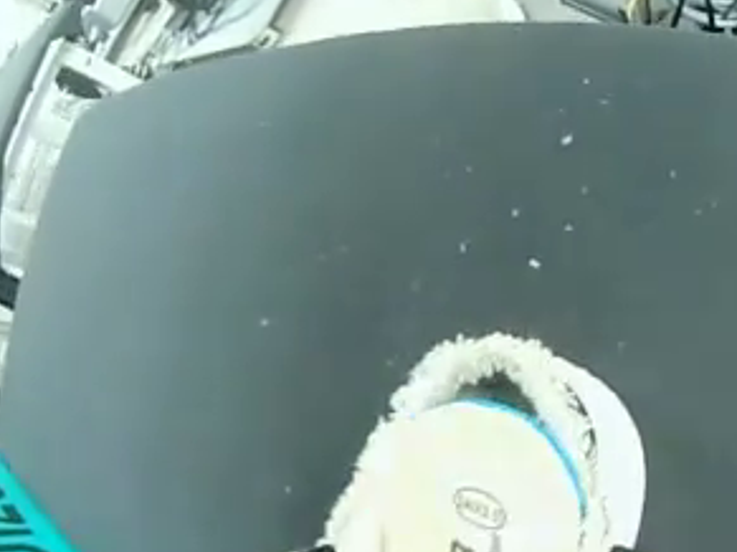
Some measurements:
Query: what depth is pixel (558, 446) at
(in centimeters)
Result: ~11.8 centimeters
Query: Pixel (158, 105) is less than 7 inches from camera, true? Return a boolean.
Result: false
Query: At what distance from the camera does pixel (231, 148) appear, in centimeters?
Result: ~31.4 centimeters
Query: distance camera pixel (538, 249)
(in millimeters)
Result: ~187 millimeters
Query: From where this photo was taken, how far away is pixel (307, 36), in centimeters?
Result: ~157.9 centimeters
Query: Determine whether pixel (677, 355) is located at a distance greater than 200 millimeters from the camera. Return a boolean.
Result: false
